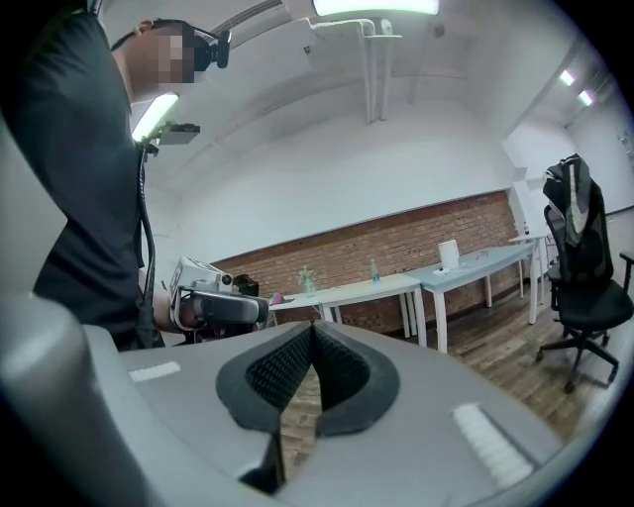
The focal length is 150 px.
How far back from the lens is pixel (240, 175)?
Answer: 203.9 centimeters from the camera.
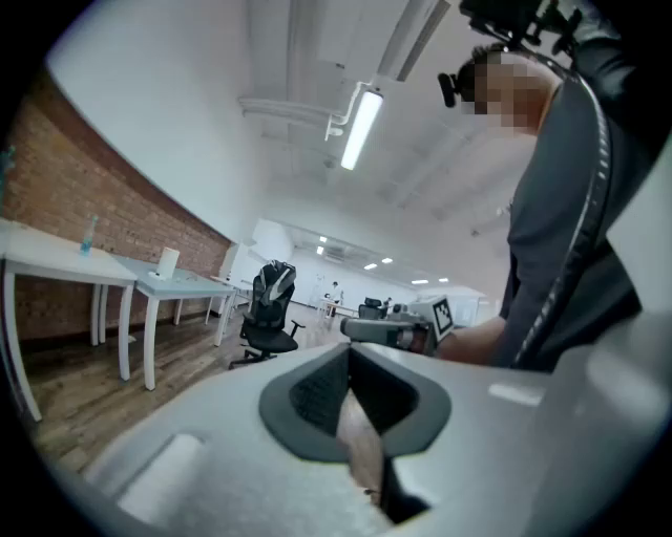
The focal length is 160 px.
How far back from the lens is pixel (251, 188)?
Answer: 236.7 centimeters from the camera.
